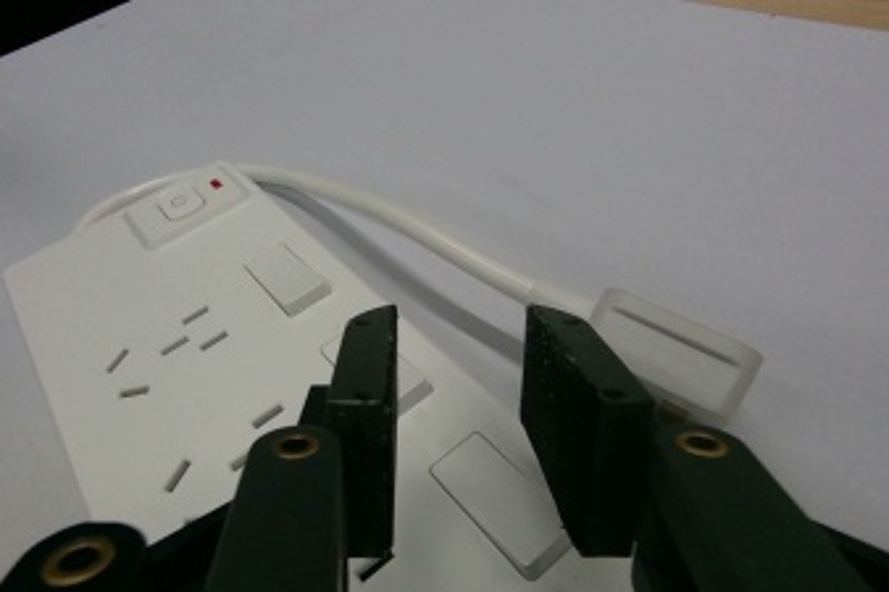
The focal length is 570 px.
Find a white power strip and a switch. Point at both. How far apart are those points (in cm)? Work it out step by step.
White power strip: at (185, 309), depth ~ 15.9 cm
Switch: at (290, 282), depth ~ 15.9 cm
Gap across the image ~ 3.0 cm
Depth gap = 15.9 - 15.9 = 0.0 cm
Distance = sqrt(gap across the image**2 + depth gap**2) = sqrt(3.0**2 + 0.0**2) = 3.0 cm
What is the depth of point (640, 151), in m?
0.219
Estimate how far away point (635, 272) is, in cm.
17.8
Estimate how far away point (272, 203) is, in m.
0.186
